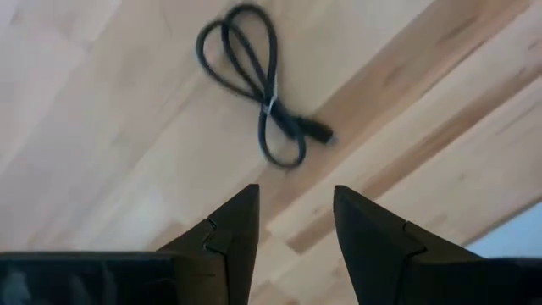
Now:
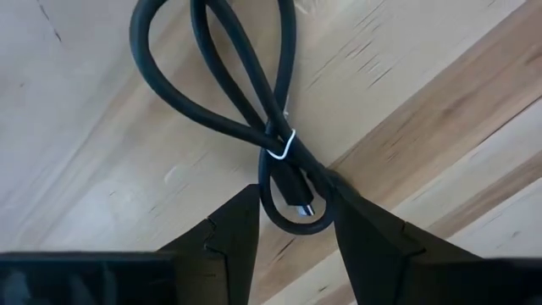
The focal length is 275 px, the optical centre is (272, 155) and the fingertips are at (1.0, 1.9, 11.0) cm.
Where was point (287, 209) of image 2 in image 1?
[287, 147]
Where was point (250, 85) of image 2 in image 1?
[253, 70]
